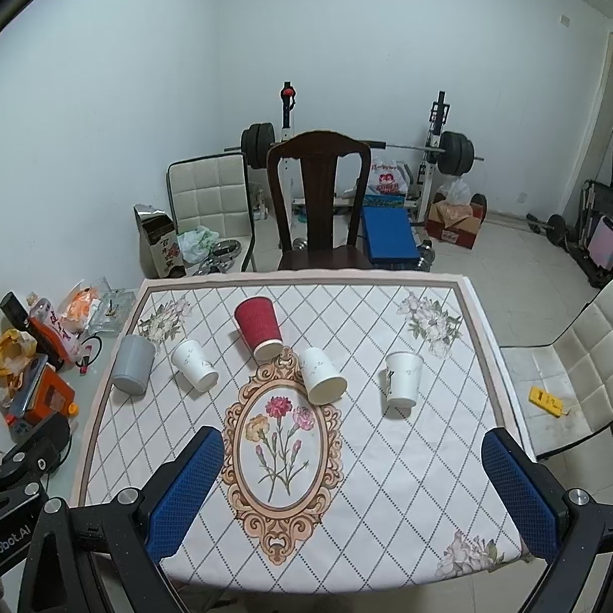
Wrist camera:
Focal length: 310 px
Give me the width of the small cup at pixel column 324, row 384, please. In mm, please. Around 60 mm across.
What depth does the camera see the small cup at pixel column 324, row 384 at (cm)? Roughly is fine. I'd estimate 52 cm.
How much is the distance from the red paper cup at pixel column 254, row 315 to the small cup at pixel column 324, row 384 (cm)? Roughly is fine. ~20 cm
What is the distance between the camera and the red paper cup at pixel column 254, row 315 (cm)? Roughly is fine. About 59 cm from the camera.
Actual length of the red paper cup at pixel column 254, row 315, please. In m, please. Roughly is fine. About 0.13 m.
